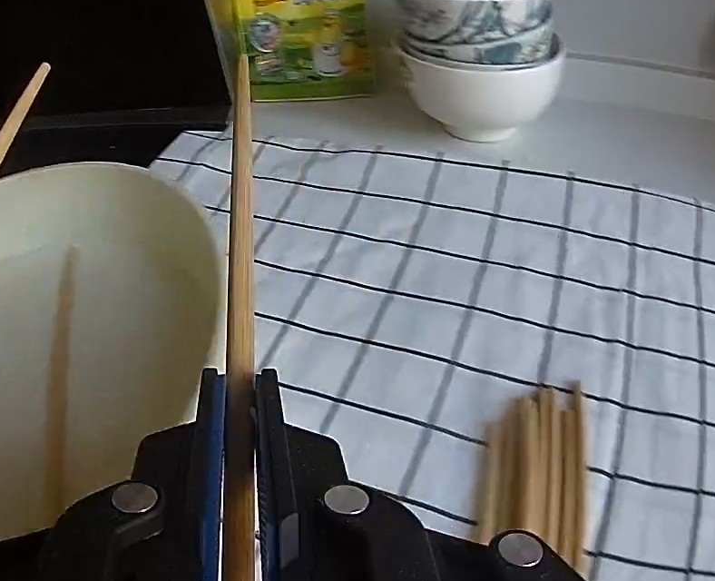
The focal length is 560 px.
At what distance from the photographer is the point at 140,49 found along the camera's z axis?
46.3 centimetres

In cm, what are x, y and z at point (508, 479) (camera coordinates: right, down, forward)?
(7.0, 8.3, 23.3)

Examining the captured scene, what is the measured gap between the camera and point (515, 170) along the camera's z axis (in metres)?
0.37

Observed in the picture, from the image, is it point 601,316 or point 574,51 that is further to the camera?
point 574,51

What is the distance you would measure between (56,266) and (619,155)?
428 mm

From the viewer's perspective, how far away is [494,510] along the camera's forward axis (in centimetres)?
22.4

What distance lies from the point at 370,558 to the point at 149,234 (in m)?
0.28

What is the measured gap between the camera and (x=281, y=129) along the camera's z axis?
474mm

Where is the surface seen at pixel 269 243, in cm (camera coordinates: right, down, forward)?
(-5.7, -3.0, 35.9)

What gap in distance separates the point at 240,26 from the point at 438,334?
357 mm

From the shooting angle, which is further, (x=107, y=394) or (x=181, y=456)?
(x=107, y=394)

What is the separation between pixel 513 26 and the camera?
0.34 metres

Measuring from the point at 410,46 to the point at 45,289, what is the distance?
0.31m

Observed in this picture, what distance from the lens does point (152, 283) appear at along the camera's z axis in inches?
11.98

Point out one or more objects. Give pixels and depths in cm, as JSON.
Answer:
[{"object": "basin", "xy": [179, 206], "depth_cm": 27.1}, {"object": "cloth", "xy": [684, 322], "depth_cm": 28.6}]

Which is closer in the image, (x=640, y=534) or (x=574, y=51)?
(x=640, y=534)

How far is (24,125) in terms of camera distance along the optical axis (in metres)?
0.55

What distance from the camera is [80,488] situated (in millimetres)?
215
